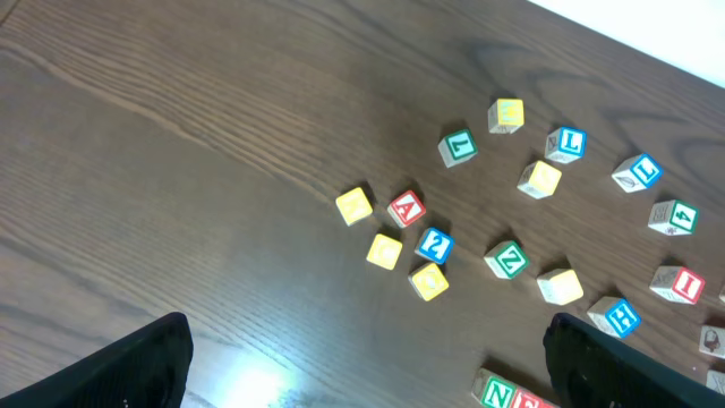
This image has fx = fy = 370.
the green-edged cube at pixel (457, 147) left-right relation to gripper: right
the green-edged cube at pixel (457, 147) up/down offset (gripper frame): down by 5.1 centimeters
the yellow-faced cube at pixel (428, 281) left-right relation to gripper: right
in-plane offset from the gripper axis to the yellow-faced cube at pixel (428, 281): right by 6.7 centimeters and down by 17.0 centimeters
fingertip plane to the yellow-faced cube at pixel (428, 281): 24.0 centimeters
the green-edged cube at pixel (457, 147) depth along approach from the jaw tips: 32.3 centimeters
